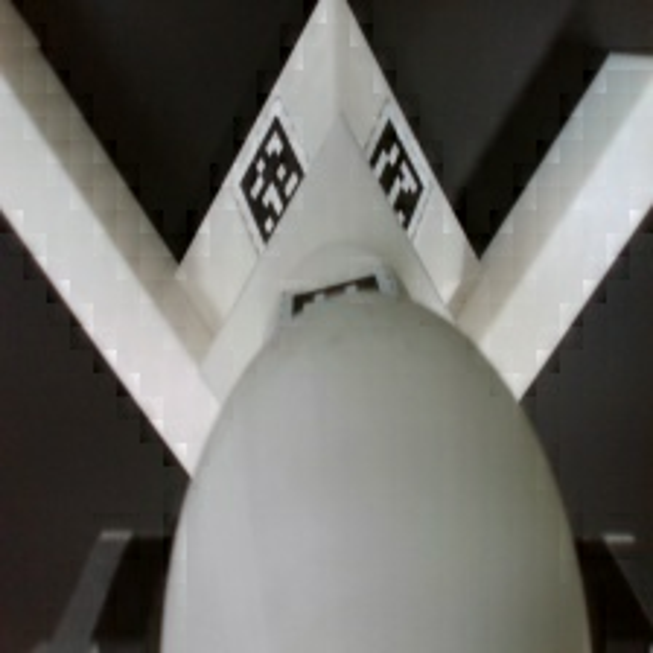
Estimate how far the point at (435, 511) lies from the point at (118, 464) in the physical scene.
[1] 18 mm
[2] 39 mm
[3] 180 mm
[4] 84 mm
[3]
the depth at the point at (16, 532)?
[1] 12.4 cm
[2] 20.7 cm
[2]
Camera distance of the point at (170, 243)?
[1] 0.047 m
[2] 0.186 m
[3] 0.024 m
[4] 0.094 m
[2]
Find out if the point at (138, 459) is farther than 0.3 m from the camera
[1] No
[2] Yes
[1]
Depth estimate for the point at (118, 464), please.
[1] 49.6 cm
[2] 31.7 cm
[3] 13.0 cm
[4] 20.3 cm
[4]
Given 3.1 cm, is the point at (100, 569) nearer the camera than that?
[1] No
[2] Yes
[1]
